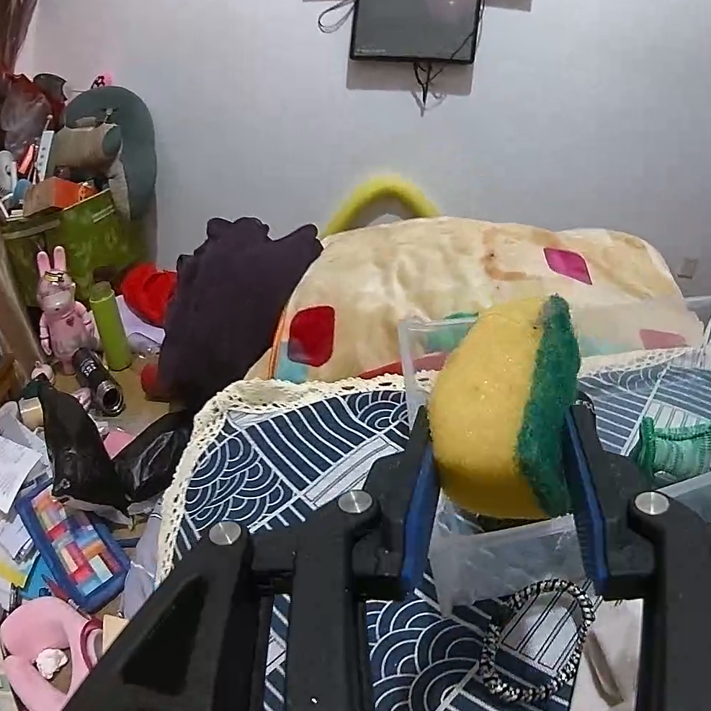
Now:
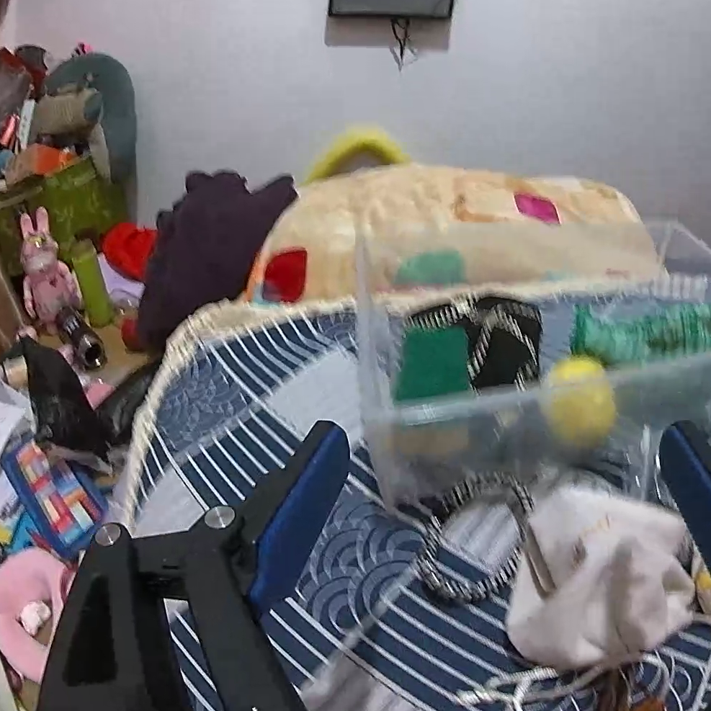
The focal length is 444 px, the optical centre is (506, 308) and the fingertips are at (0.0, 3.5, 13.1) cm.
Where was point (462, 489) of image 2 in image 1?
[522, 595]
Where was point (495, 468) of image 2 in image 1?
[554, 574]
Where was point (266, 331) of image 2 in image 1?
[299, 411]
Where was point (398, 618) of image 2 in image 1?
out of view
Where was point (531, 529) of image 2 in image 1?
[594, 636]
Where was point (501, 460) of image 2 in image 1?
[559, 564]
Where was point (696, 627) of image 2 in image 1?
out of view
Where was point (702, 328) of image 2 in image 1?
out of view
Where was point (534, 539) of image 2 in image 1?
[598, 647]
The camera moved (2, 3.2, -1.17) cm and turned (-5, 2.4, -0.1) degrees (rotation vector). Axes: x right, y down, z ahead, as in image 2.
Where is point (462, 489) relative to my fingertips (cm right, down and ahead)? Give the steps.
In image 1: (522, 595)
Lens distortion: too large to triangulate
Depth by eye: about 21.1 cm
Right of the camera: about -2.2 cm
Down from the camera: about 9.2 cm
Offset = (right, down, depth) - fingertips = (-2.2, 9.2, 21.1) - (0.0, 3.5, 13.1) = (-2.2, 5.7, 8.0) cm
Between the fingers? no
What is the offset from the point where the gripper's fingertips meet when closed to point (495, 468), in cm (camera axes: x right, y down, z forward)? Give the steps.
In image 1: (554, 574)
Lens distortion: too large to triangulate
Depth by eye: about 20.8 cm
Right of the camera: about -0.5 cm
Down from the camera: about 7.9 cm
Offset = (right, down, depth) - fingertips = (-0.5, 7.9, 20.8) - (0.0, 3.5, 13.1) = (-0.5, 4.4, 7.7) cm
Between the fingers? no
